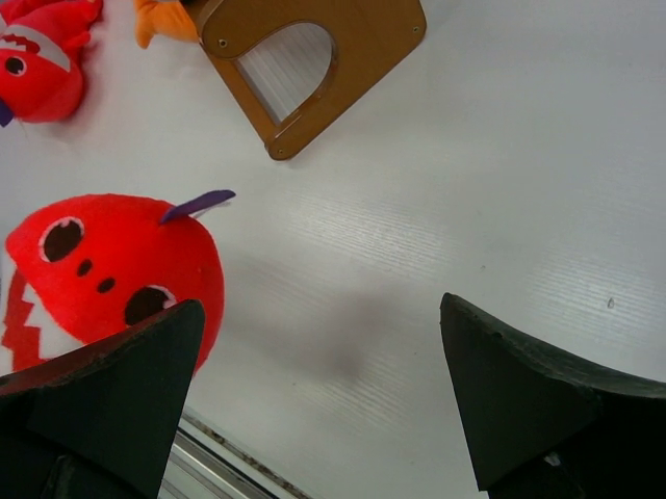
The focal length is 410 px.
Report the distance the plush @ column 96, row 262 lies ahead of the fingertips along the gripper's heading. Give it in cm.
Something like 4 cm.
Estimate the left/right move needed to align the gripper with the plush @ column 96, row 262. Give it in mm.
106 mm to the left, roughly.
